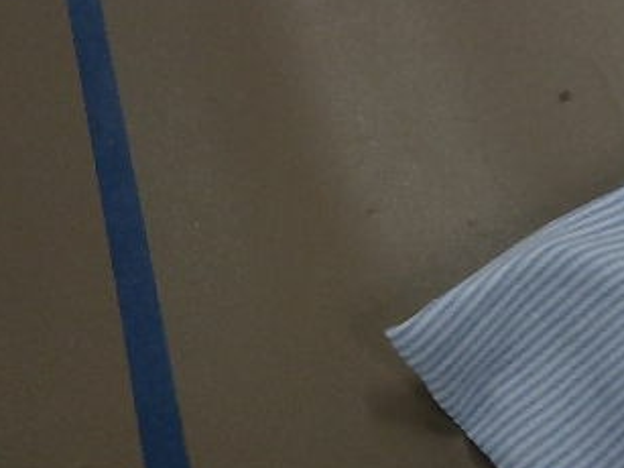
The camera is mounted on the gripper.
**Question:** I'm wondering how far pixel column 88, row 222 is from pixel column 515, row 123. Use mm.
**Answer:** My estimate is 114 mm.

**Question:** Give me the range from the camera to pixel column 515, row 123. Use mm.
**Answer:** It's roughly 245 mm from the lens.

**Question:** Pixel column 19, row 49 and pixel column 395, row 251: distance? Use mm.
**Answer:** Estimated: 128 mm.

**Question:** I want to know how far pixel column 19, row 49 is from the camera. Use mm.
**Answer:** Depth: 284 mm.

